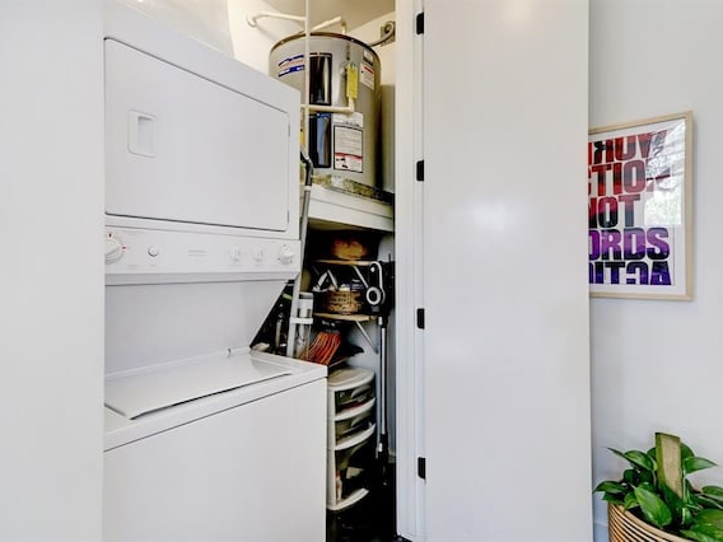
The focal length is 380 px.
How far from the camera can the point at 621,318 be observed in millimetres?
1466

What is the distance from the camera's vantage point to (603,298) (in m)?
1.50

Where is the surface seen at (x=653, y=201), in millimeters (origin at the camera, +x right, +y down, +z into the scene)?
(1088, -258, 1386)

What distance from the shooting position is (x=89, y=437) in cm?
69

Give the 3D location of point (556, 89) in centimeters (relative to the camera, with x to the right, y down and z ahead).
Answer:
(74, -69, 142)

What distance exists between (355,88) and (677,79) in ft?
4.50

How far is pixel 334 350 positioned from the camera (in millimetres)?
2009

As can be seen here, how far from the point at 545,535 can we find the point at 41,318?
1722 mm

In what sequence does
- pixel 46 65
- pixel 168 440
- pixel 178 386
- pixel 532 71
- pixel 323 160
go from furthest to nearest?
pixel 323 160 → pixel 532 71 → pixel 178 386 → pixel 168 440 → pixel 46 65

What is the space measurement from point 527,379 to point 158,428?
4.14 feet

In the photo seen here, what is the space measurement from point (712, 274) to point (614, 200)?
41 cm

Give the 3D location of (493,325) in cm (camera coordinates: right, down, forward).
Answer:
(54, 22, 155)

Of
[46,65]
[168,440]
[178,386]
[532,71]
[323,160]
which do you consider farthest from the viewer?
[323,160]

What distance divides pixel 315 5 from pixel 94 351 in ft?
8.63

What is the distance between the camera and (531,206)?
148 cm

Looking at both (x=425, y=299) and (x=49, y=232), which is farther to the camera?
(x=425, y=299)

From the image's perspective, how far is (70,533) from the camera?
25.9 inches

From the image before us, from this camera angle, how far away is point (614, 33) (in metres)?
1.48

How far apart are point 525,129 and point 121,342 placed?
5.34ft

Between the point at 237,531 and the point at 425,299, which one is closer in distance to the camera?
the point at 237,531

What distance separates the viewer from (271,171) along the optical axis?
143cm

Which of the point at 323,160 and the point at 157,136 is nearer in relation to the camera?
the point at 157,136

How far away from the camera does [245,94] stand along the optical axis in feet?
4.40
